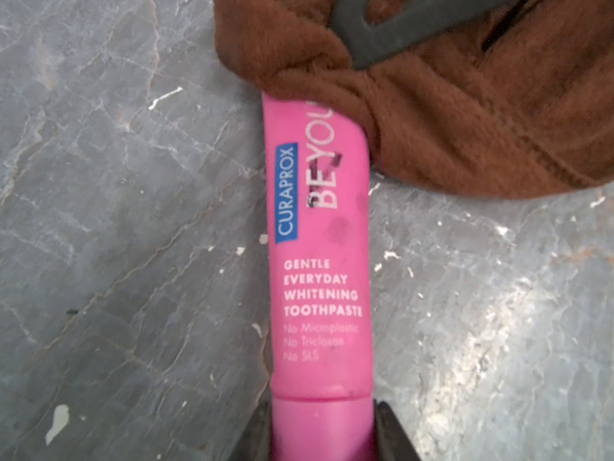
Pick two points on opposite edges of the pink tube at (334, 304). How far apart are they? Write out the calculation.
True size: about 2.8 cm
Opposite edges: (271, 305), (369, 304)
Apparent size = sqrt((369 - 271)^2 + (305 - 304)^2) = 98 px
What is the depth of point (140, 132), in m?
0.128
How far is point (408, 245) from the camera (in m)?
0.117
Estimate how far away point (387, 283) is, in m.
0.115
